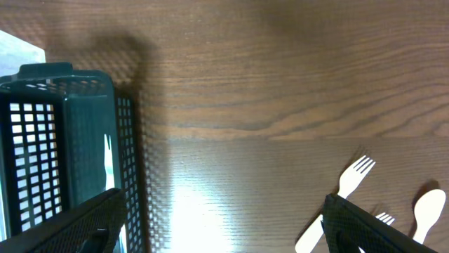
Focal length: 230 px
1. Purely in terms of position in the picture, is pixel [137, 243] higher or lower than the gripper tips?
Pixel [137, 243] is lower in the picture.
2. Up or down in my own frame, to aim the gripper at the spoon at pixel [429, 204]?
To aim directly at the spoon at pixel [429, 204], the end effector must shift, in its own frame, down.
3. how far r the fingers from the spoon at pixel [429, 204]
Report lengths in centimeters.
Roughly 35.5 centimeters.
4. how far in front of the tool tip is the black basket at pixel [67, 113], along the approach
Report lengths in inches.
That'd be 8.6 inches.
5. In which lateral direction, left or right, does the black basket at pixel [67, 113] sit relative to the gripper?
Confirmed: left.
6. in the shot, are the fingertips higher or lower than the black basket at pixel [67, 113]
The fingertips are lower in the shot.
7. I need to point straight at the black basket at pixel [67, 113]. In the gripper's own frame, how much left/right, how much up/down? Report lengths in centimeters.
Move 21.6 centimeters to the left and 4.4 centimeters down.
